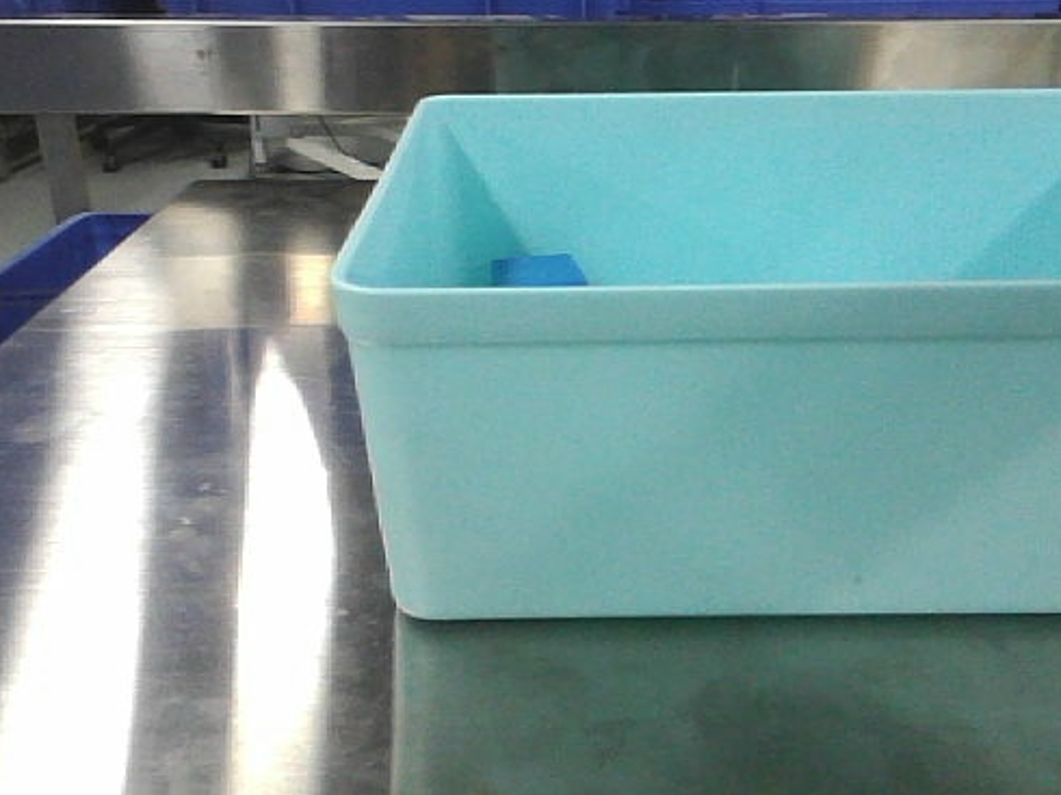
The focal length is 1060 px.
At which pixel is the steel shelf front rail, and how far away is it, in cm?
(141, 66), 69.0 cm
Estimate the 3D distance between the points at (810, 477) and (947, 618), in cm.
6.3
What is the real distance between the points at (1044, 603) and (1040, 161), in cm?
25.6
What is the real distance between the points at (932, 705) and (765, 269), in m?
0.231
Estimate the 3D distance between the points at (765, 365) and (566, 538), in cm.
7.0
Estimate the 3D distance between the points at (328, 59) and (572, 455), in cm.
49.1
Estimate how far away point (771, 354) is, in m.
0.256
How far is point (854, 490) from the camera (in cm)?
27.5
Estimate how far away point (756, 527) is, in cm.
27.8
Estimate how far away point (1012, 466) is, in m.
0.273
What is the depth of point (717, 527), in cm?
27.8
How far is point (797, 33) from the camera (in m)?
0.683
